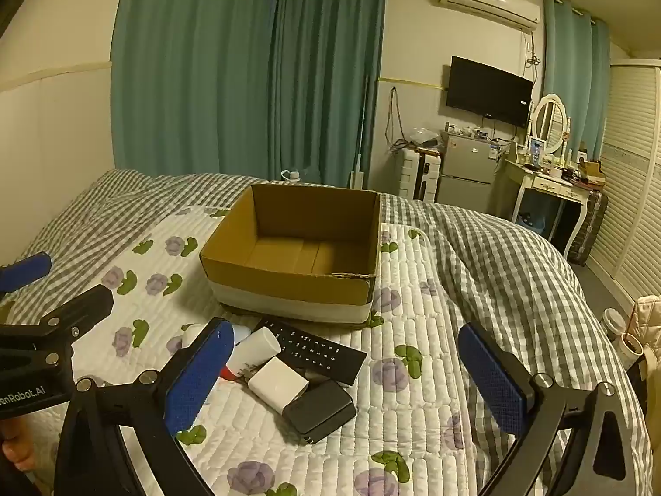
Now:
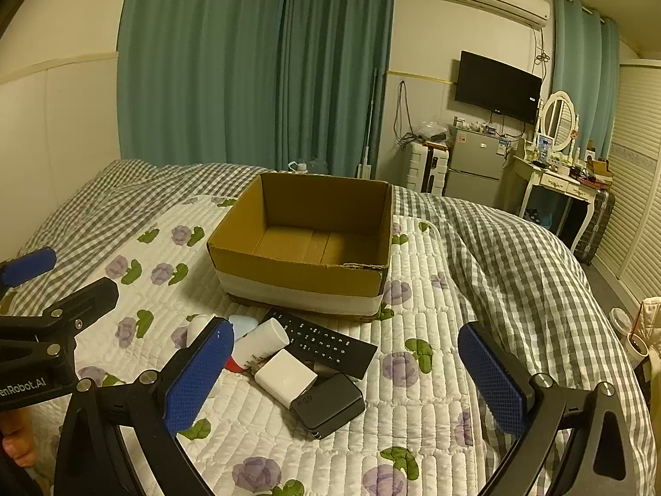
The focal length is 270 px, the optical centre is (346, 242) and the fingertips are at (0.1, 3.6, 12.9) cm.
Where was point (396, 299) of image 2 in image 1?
[386, 306]
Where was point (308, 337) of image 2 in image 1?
[299, 345]
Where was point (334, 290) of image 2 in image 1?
[324, 299]
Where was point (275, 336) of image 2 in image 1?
[267, 344]
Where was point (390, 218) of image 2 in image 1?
[379, 227]
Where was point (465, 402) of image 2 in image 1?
[455, 406]
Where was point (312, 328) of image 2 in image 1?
[303, 336]
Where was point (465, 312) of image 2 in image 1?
[454, 317]
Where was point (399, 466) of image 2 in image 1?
[390, 469]
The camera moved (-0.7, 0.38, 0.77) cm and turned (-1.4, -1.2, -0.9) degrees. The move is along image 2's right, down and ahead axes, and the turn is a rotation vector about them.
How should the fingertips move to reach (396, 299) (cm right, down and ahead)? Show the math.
In image 1: (386, 306)
Lens distortion: small
With the camera's turn undone = (386, 306) rotated by (1.4, 1.2, 0.9) degrees = (391, 300)
Disparity in x = 391 - 396 = -5 px, too small to triangulate
Estimated depth ≈ 36.7 cm
Right of the camera ≈ 7.0 cm
Down from the camera ≈ 7.9 cm
From the fingertips = (right, down, depth) - fingertips = (7.0, 7.9, 36.7) - (0.1, 3.6, 12.9) = (6.9, 4.3, 23.8) cm
Between the fingers? no
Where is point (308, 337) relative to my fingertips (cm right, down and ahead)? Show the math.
In image 1: (299, 345)
Lens distortion: small
With the camera's turn undone = (299, 345) rotated by (1.4, 1.2, 0.9) degrees = (304, 336)
Disparity in x = 304 - 308 = -4 px, too small to triangulate
Estimated depth ≈ 29.2 cm
Right of the camera ≈ -4.3 cm
Down from the camera ≈ 10.8 cm
From the fingertips = (right, down, depth) - fingertips = (-4.3, 10.8, 29.2) - (0.1, 3.6, 12.9) = (-4.4, 7.2, 16.3) cm
Between the fingers? no
